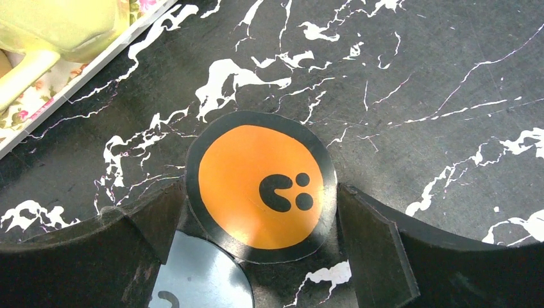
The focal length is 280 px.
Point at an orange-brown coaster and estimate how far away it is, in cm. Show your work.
Position in the image: (261, 173)
Opposite edges: (186, 187), (335, 187)
Size in the image = 335 - 186 = 149 px
Actual size ≈ 8.6 cm
Distance from the camera = focal length * actual size / size in the image = 280 * 8.6 / 149 = 16.2 cm
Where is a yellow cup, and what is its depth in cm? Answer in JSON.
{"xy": [51, 29], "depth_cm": 12.8}
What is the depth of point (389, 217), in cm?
9.4
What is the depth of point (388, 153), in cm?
15.3
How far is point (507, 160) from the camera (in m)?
0.15
